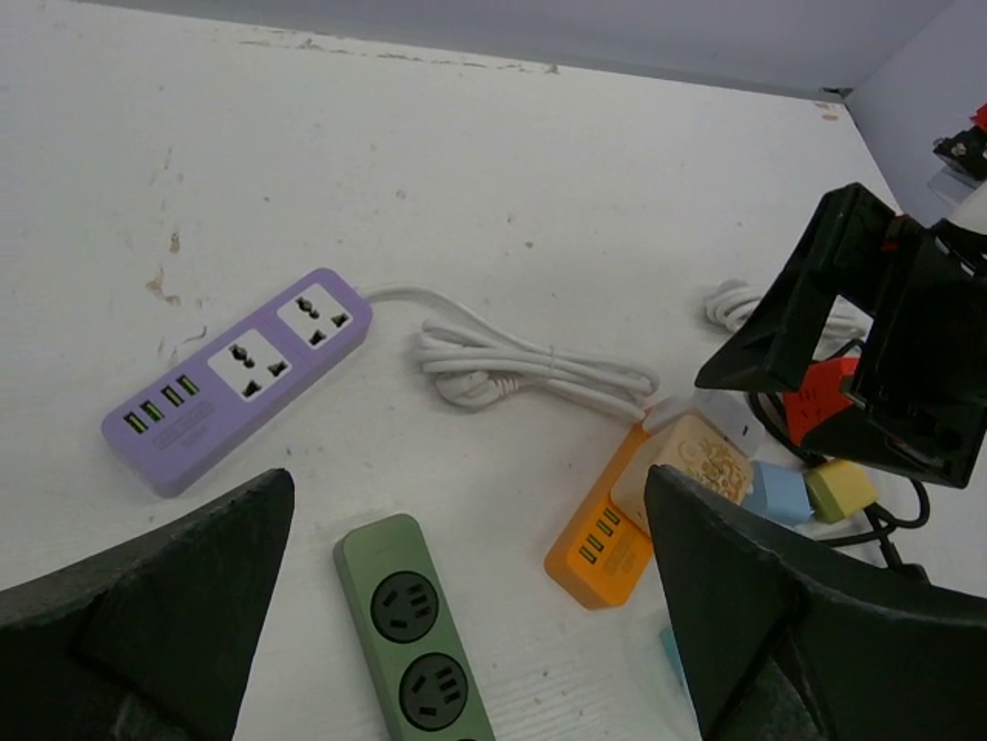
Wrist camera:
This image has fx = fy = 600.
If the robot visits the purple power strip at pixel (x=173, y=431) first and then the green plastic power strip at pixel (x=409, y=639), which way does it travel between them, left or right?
right

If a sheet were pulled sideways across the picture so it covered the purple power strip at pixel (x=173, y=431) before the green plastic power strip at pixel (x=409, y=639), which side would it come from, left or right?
left

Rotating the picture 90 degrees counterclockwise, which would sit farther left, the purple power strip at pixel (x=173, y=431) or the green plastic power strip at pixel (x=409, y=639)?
the purple power strip

